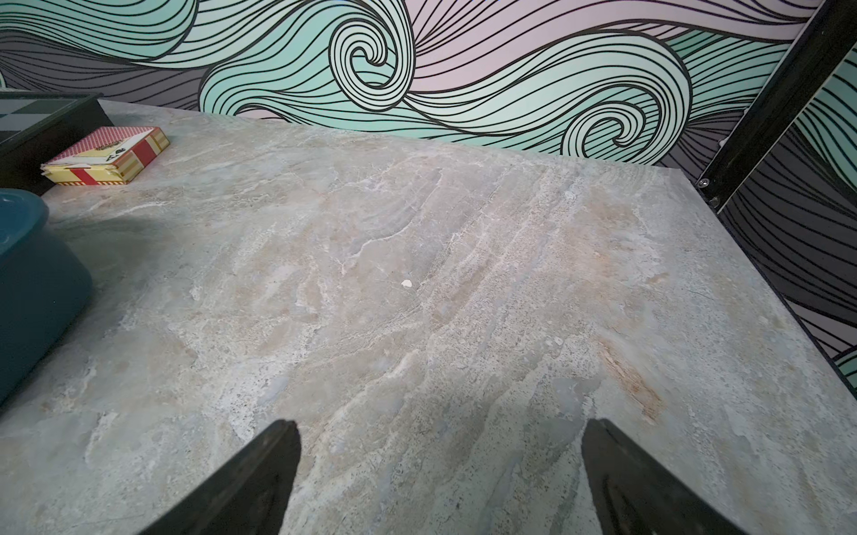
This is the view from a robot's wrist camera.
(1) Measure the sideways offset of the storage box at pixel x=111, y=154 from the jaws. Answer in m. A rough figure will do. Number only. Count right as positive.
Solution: -0.34
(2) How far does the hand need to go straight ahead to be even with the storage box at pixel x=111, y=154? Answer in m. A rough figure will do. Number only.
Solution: 0.26
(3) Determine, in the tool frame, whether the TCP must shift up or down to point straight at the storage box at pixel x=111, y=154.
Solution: up
